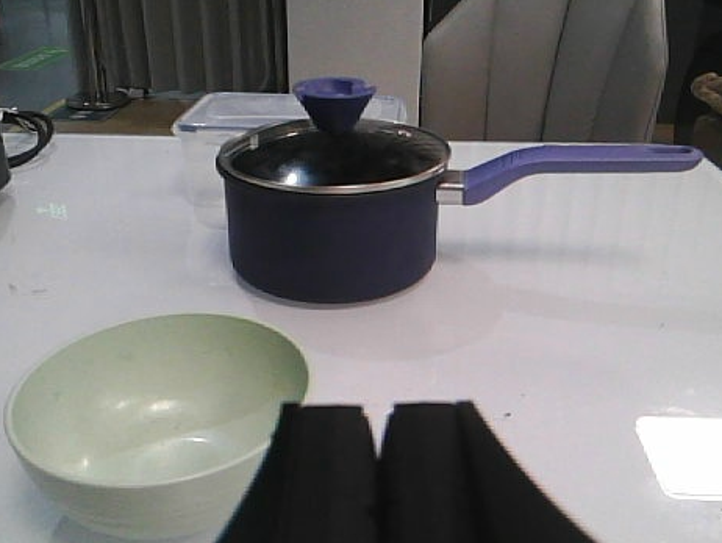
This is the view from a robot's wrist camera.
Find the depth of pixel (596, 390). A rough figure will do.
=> Depth: 48 centimeters.
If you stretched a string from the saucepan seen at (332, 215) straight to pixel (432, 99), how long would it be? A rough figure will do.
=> I get 112 centimeters.
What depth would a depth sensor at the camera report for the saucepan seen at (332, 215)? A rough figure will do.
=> About 53 centimeters from the camera.
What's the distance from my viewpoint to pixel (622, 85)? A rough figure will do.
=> Roughly 143 centimeters.
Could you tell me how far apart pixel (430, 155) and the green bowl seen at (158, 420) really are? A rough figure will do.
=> 28 centimeters
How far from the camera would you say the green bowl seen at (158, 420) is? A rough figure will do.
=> It's roughly 44 centimeters from the lens.
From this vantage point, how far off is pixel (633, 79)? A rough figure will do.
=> The camera is 140 centimeters from pixel (633, 79).
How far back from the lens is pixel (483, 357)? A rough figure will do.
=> The depth is 51 centimeters.
